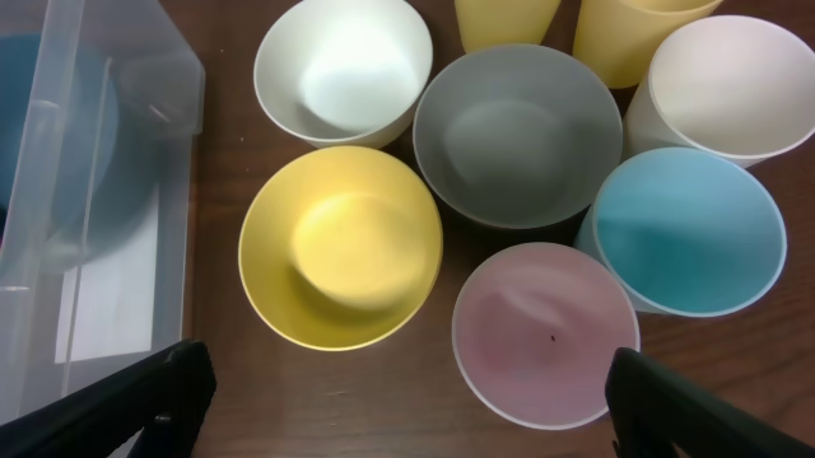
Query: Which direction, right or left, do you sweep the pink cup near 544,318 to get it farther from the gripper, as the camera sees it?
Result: right
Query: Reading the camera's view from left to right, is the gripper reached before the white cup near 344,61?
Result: no
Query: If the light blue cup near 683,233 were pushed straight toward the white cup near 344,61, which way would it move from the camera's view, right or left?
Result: left
